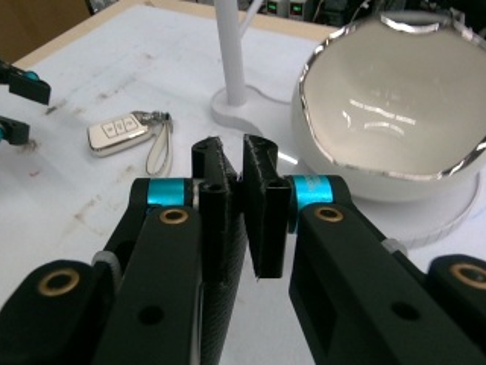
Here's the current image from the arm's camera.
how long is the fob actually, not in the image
Probably 59 mm.

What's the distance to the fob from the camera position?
I'd say 352 mm.

